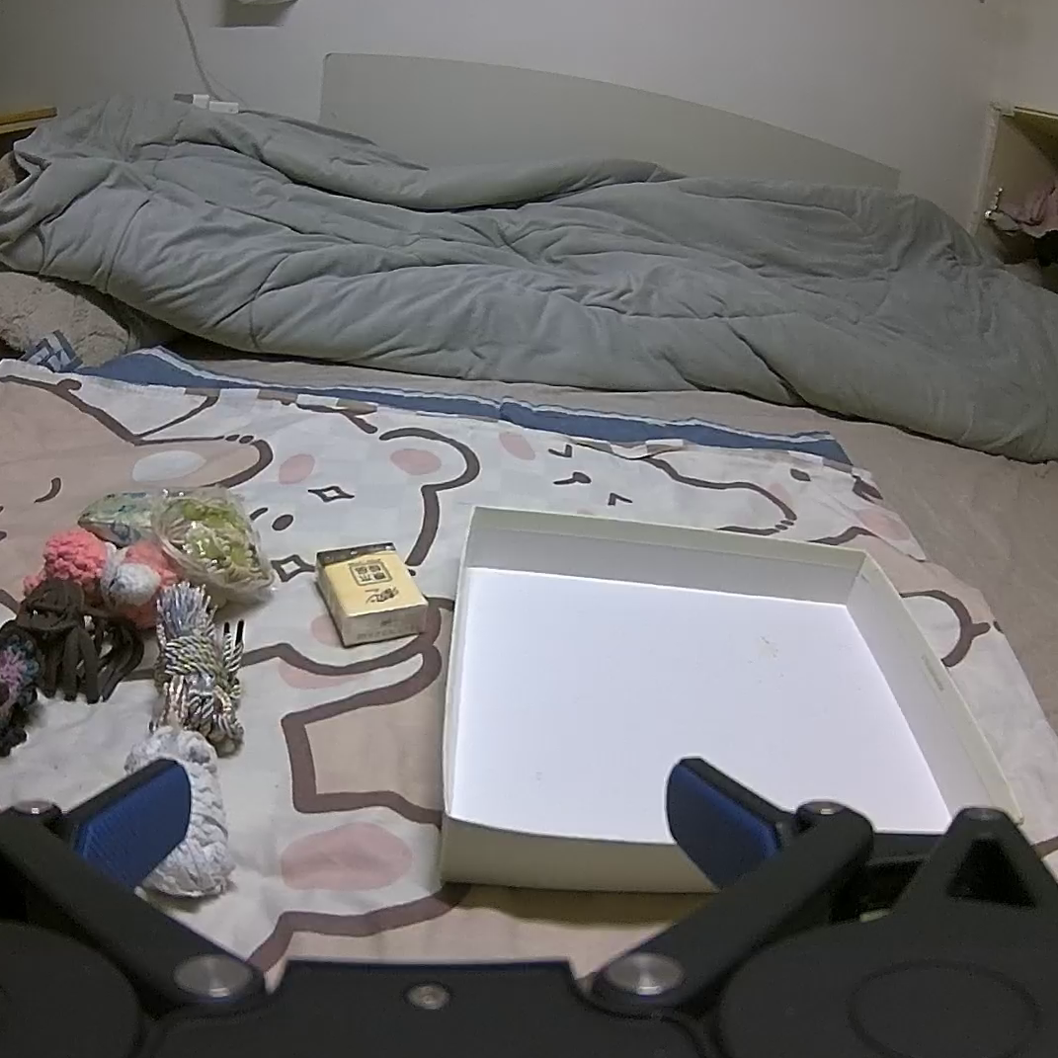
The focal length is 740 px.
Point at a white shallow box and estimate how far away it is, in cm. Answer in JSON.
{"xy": [613, 653], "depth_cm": 46.2}
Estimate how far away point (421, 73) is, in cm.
110.6
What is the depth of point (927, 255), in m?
1.012
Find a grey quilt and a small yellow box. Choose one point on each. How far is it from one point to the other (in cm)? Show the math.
Grey quilt: at (262, 233), depth ≈ 86.2 cm
Small yellow box: at (371, 595), depth ≈ 45.5 cm
Offset in the image plane ≈ 49.7 cm
Depth offset = 86.2 - 45.5 = 40.7 cm
Total distance = sqrt(offset in the image plane^2 + depth offset^2) = sqrt(49.7^2 + 40.7^2) = 64.2 cm
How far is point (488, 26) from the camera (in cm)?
105.4
